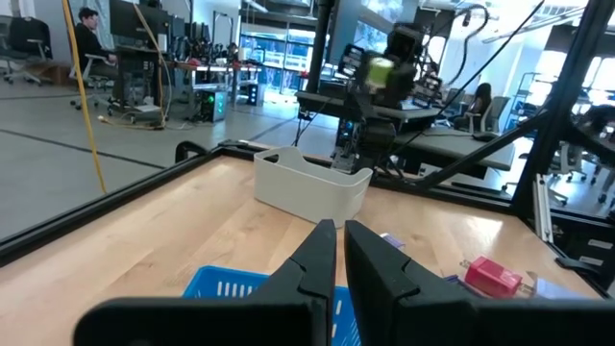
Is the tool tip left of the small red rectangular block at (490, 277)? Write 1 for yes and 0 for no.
1
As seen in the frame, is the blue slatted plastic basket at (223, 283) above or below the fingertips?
below
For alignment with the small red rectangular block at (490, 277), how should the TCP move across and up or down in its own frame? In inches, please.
8.9 right, 8.2 down
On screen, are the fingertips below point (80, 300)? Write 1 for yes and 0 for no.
0
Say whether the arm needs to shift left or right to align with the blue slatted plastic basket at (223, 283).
left
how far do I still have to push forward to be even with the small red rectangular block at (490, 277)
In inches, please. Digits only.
9.5
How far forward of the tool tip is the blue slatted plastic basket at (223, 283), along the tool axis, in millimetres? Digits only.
140
